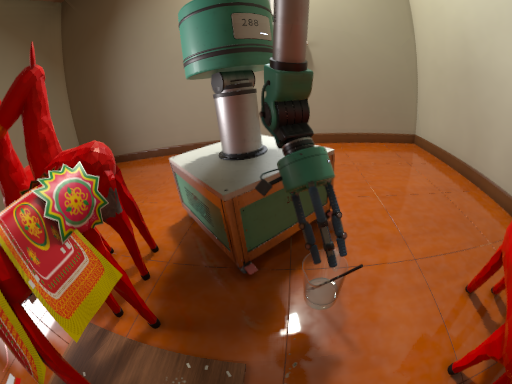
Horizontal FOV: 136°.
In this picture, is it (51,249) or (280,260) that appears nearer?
(51,249)

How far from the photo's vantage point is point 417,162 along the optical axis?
1368 millimetres

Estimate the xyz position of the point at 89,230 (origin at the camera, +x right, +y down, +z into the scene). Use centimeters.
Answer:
(-34.7, 8.0, 35.0)

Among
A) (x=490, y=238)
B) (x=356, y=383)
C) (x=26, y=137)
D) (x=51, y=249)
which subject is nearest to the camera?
(x=51, y=249)

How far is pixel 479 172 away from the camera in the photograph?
0.893 m

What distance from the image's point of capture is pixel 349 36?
57.79 inches

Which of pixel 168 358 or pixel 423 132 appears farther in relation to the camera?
pixel 423 132

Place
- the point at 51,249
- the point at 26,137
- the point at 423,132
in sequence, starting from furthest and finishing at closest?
the point at 423,132 > the point at 26,137 > the point at 51,249

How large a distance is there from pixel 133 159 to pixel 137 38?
146.4cm

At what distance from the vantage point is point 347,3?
51.30 inches

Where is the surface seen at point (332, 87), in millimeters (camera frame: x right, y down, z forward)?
(703, -960, 1733)

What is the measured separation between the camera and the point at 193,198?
2.659 ft

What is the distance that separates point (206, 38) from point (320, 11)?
5.367 feet

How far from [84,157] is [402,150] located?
7.198 feet

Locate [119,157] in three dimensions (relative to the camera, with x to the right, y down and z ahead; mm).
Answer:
(-1773, -448, 2385)

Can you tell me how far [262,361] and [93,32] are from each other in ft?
11.139

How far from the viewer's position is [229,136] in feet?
2.454

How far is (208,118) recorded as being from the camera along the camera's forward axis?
2.040 m

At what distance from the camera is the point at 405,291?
0.510m

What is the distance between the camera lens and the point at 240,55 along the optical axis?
0.542m

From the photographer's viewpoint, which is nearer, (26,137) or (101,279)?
(101,279)

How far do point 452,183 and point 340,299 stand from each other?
1.221 meters

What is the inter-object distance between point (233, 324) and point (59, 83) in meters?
3.562
